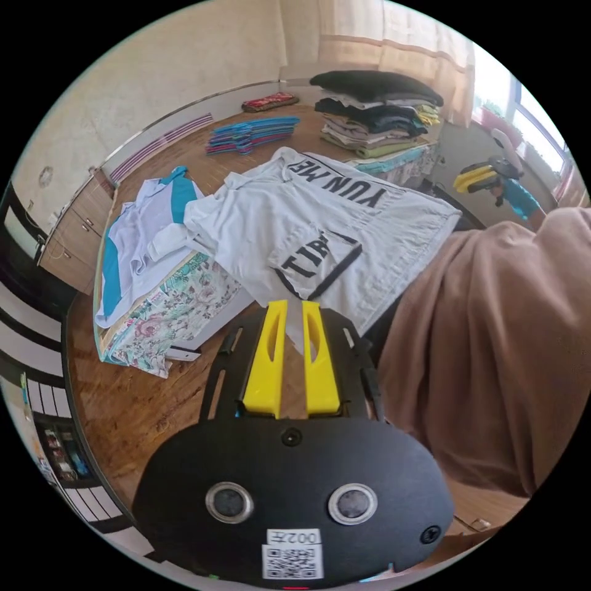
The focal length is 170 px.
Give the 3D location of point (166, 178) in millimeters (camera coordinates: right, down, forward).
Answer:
(-624, -576, 555)

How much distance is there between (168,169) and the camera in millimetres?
677

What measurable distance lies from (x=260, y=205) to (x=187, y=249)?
211 mm

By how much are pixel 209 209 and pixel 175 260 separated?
16.1 cm

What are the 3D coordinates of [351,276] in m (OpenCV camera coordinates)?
(0.070, -0.030, 0.219)

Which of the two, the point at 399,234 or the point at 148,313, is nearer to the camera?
the point at 399,234

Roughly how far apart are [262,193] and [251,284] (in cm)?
27.9

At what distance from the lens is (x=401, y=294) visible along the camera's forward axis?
19.2 cm

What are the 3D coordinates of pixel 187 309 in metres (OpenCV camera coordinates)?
(-0.337, 0.031, 0.466)

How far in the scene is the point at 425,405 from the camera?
13.1 cm

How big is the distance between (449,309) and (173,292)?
0.551m

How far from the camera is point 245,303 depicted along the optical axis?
756mm

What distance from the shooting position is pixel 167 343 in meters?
0.496

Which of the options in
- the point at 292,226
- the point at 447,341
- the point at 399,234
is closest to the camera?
the point at 447,341

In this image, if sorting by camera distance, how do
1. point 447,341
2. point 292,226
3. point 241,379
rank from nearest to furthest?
point 241,379
point 447,341
point 292,226

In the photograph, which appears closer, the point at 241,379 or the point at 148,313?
the point at 241,379

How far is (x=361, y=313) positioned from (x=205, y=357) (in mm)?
850

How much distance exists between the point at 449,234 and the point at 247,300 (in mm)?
732

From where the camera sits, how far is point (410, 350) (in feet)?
0.513

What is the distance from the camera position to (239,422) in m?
0.048

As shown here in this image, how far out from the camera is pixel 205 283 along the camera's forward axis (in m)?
0.450

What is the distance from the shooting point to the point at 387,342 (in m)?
0.178

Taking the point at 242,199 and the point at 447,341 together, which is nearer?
the point at 447,341
